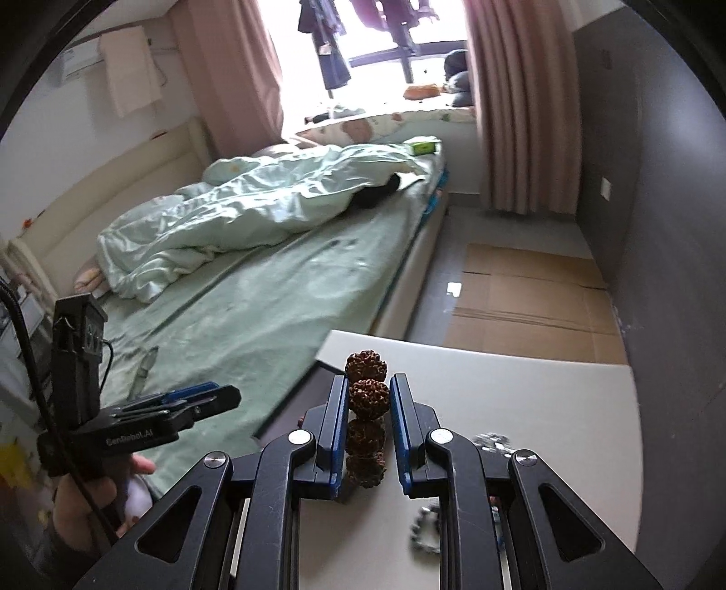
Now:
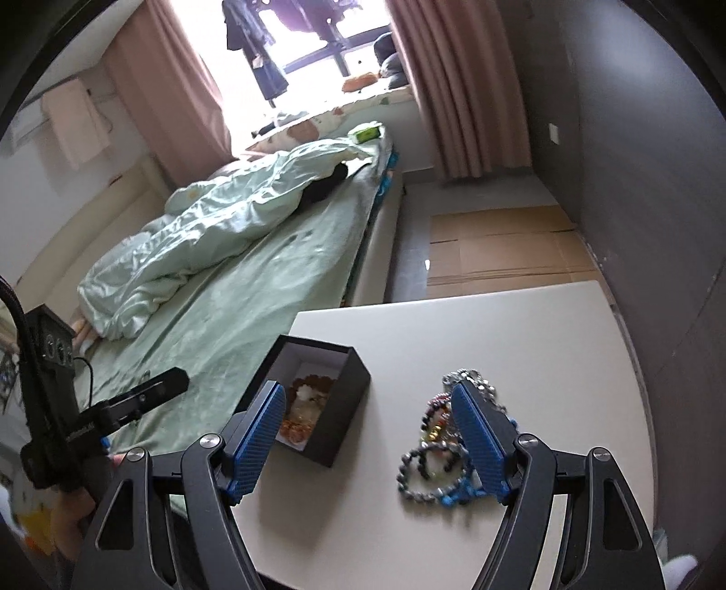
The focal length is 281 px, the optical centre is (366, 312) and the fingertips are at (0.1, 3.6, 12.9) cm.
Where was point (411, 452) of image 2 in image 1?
[430, 506]
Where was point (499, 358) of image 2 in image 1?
[524, 424]
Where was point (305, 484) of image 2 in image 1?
[316, 514]
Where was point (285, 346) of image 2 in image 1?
[319, 371]
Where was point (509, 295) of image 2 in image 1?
[543, 363]
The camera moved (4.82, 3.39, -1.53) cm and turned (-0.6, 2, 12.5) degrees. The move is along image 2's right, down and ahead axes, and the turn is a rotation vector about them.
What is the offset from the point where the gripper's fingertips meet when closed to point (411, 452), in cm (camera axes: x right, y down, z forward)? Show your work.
In image 1: (430, 506)
Lens distortion: too large to triangulate
Depth by eye ≈ 23.1 cm
Right of the camera ≈ 4.1 cm
Down from the camera ≈ 12.7 cm
Offset = (right, down, depth) - fingertips = (4.1, 12.7, 23.1) - (0.1, 3.6, 12.9) = (4.0, 9.1, 10.2) cm
If I closed now, would that point be between the fingertips? no
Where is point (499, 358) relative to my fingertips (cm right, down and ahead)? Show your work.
In image 1: (524, 424)
Lens distortion: too large to triangulate
Depth by eye ≈ 26.9 cm
Right of the camera ≈ 14.0 cm
Down from the camera ≈ 4.8 cm
Offset = (right, down, depth) - fingertips = (14.0, 4.8, 26.9) - (0.1, 3.6, 12.9) = (13.9, 1.2, 14.0) cm
If I closed now, would that point be between the fingertips? no
